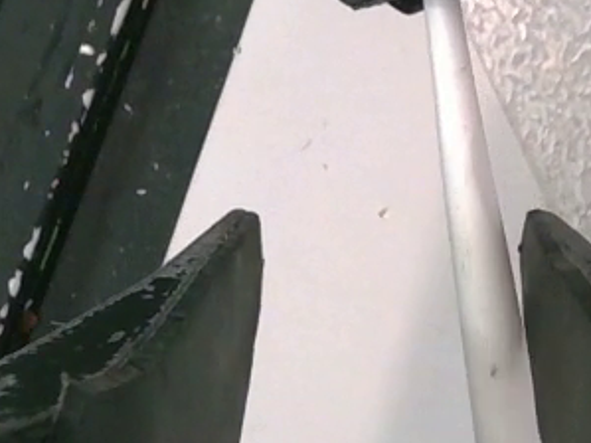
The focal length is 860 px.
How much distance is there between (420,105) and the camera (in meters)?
0.319

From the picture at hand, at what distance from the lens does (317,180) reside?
0.311 meters

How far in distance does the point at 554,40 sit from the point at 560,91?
2.1 centimetres

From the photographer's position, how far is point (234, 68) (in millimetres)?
312

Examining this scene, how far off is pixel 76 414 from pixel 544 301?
71 millimetres

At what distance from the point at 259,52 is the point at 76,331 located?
0.229 m

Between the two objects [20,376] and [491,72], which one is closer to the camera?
[20,376]

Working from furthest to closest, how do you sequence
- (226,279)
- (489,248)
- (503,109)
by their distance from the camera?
(503,109), (489,248), (226,279)

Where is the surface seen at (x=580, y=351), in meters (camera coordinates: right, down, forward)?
(0.033, 0.015, 0.097)

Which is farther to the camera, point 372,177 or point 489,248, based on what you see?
point 372,177

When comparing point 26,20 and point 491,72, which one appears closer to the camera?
point 26,20

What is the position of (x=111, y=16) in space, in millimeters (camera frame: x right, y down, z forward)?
(-64, -73, 306)

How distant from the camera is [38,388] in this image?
7.9 cm

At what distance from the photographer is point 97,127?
0.306 m

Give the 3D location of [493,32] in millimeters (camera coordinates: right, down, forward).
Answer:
(78, -75, 325)

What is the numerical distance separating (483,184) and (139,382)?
74 mm

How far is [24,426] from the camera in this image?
0.064 metres

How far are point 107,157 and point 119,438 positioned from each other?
24.2 centimetres

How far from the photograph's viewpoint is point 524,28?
327mm

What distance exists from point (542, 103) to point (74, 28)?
6.95 inches

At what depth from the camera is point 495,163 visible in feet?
1.051

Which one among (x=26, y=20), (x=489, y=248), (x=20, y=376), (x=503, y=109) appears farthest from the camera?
(x=503, y=109)

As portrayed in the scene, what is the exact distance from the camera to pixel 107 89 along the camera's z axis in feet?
1.009
